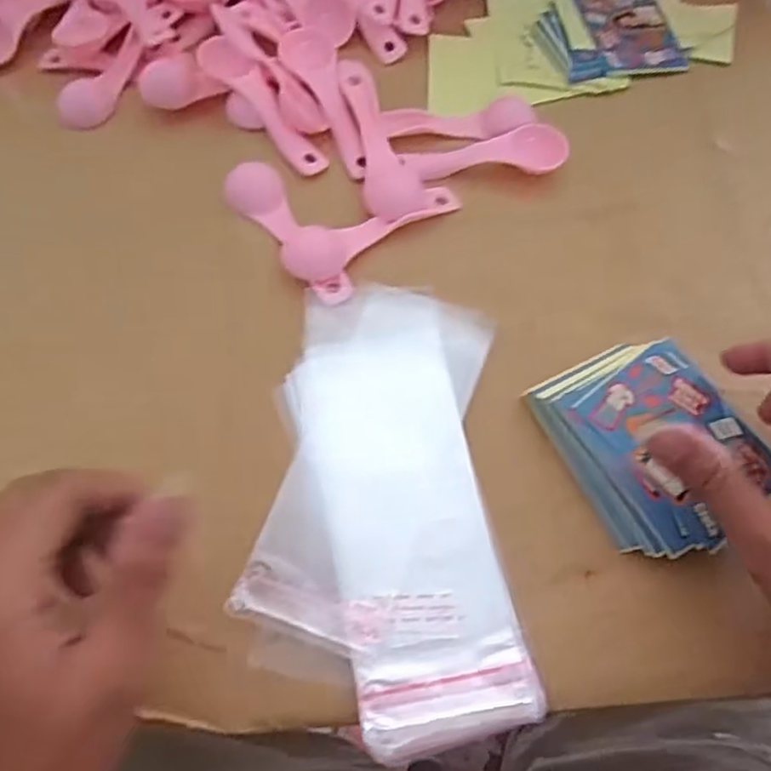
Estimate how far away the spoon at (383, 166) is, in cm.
41.3
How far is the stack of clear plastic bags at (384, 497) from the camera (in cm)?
32.5
